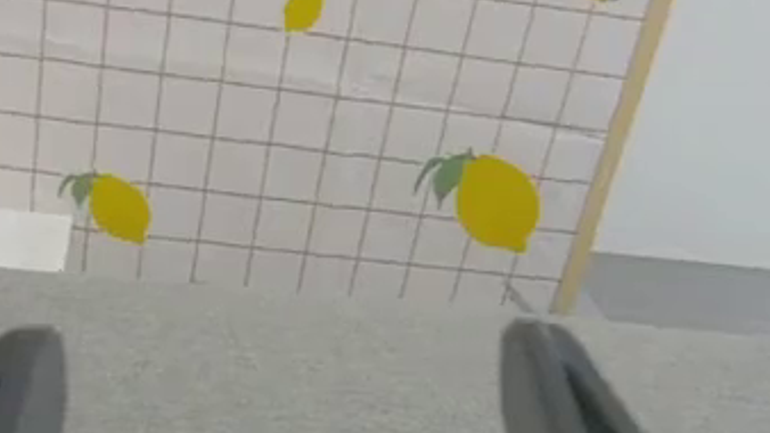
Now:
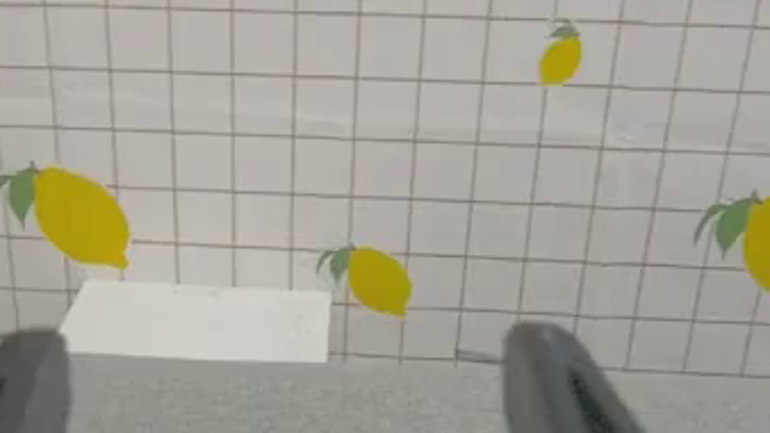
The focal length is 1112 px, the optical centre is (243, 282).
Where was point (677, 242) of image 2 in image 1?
[399, 191]
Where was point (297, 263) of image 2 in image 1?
[39, 185]
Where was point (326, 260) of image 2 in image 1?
[69, 185]
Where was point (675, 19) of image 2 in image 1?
out of view
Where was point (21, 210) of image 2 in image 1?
out of view
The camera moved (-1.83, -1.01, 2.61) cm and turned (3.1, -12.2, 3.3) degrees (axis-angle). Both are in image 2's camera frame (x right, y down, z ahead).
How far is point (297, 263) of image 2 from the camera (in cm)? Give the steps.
In image 1: (39, 185)
Lens distortion: small
Without the rotation = (39, 185) rotated by (-3.1, 12.2, -3.3) degrees = (275, 252)
Parallax in x = 275 − 297 = -22 px
Pixels from centre = 275 − 243 = 32 px
Depth = (focal length × move right − pixels from centre × move ahead) / parallax = (1112 × (-1.83) − 32 × 2.61) / (-22) = (-2034.96 − 83.52) / (-22) = -2118.48 / (-22) = 96.3 cm
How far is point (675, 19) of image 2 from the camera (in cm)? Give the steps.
In image 1: out of view, so can't triangulate
Depth by eye ≈ 83.2 cm
